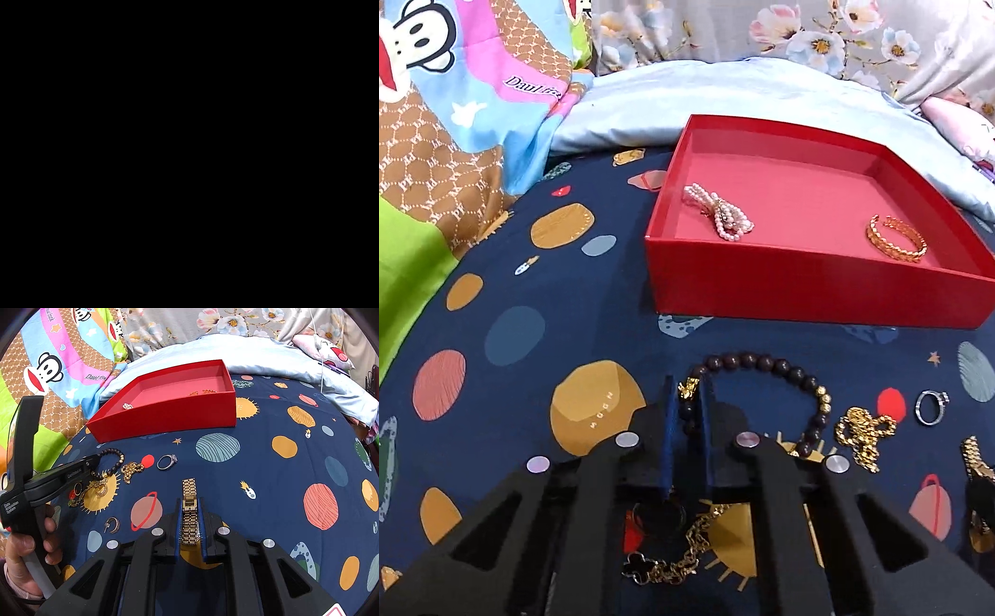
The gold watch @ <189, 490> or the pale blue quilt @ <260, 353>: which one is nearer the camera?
the gold watch

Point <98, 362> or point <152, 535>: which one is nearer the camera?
point <152, 535>

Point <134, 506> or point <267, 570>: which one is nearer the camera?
point <267, 570>

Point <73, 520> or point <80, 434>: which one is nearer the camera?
point <73, 520>

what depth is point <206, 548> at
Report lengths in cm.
6.2 centimeters

